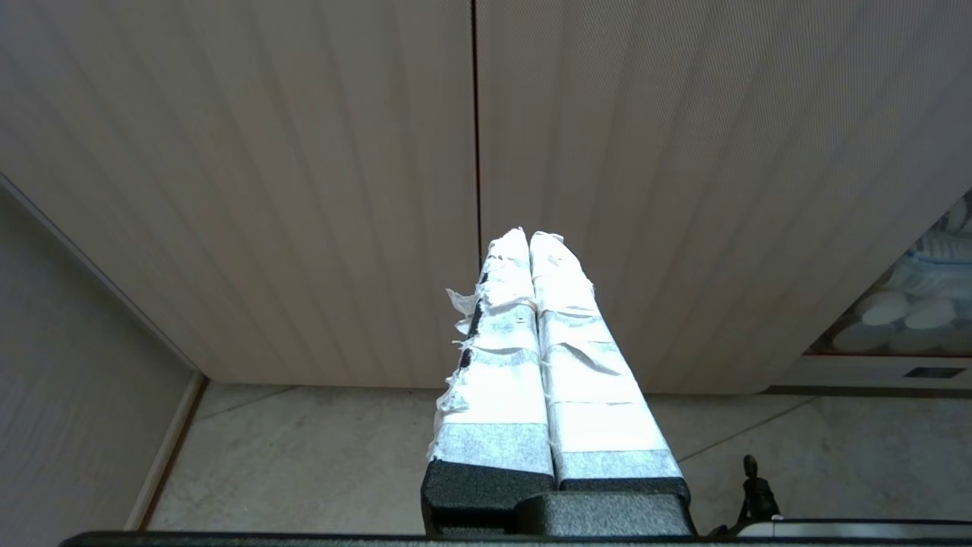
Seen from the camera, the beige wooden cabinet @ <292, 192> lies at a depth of 0.424 meters.
